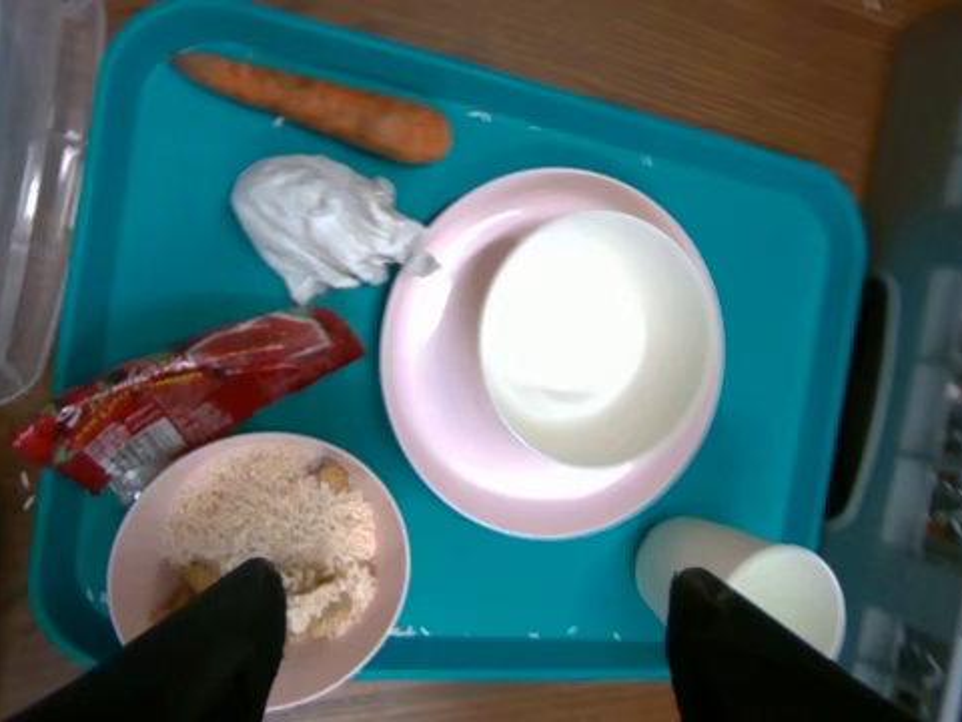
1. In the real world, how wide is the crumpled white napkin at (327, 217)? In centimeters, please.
6.5 cm.
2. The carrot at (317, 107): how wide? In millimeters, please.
21 mm.
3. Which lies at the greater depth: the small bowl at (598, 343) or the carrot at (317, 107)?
The small bowl.
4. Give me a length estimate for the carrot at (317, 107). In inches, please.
4.9 in.
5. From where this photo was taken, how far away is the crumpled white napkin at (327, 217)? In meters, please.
0.270 m.
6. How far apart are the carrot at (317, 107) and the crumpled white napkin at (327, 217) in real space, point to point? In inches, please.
2.3 in.
